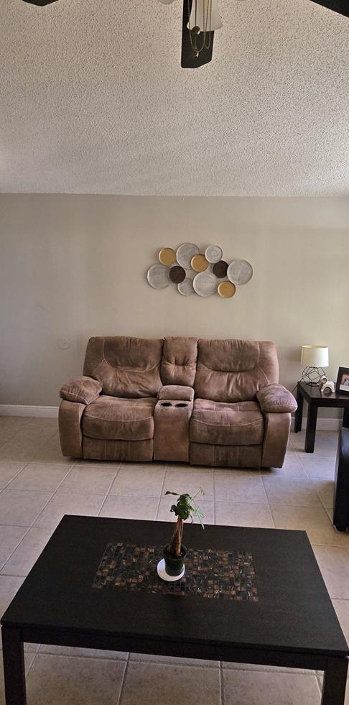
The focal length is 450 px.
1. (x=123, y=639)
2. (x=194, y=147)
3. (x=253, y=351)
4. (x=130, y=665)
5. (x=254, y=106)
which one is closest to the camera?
(x=123, y=639)

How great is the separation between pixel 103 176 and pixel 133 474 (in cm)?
271

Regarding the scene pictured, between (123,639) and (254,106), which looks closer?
(123,639)

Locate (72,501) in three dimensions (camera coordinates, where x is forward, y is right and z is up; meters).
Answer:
(3.25, -0.73, -1.07)

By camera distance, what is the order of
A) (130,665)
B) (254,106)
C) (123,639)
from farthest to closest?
(254,106)
(130,665)
(123,639)

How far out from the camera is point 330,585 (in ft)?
8.02

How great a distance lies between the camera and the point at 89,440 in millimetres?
3871

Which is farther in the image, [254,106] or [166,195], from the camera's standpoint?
[166,195]

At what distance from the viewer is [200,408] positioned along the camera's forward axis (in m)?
4.00

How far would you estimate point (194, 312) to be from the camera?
15.5 ft

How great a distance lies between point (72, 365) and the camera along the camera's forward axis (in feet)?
16.1

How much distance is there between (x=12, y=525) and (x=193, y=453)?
153 centimetres

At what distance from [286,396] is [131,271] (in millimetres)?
2052

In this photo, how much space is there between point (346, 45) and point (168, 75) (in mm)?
1025

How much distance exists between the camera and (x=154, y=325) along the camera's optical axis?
15.7 feet

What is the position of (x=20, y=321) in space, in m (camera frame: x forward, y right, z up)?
(4.86, -1.66, 0.34)

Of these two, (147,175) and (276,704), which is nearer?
(276,704)

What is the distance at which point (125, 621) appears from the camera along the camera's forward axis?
1.63 m

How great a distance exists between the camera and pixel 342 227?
14.6 ft

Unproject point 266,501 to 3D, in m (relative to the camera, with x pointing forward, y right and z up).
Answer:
(3.31, 0.67, -1.09)

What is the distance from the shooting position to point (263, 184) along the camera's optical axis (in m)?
4.22

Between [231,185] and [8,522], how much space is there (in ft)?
11.2

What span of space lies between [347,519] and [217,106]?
285cm
